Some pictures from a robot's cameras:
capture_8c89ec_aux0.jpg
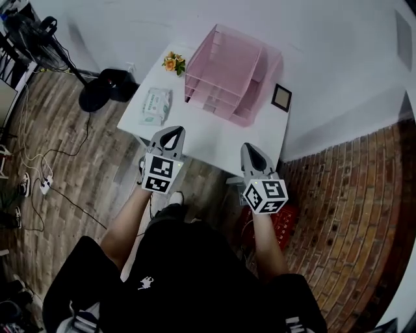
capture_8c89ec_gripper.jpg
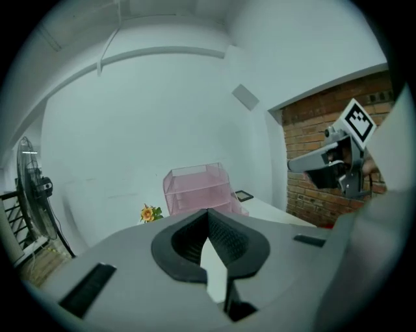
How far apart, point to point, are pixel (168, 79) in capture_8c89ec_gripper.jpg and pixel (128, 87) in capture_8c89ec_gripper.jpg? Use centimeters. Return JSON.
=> {"answer_cm": 31.1}
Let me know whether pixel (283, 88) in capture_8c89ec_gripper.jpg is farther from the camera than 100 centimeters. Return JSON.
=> {"answer": false}
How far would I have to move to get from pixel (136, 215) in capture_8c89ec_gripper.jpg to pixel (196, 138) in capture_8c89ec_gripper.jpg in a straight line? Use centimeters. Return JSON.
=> {"answer_cm": 70.4}
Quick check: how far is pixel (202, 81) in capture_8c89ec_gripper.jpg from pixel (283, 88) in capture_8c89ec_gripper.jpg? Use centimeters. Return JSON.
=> {"answer_cm": 61.8}
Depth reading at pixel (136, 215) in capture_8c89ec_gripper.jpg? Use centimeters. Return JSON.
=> {"answer_cm": 56.5}
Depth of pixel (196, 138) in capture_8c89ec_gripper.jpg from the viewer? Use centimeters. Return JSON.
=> {"answer_cm": 66.9}
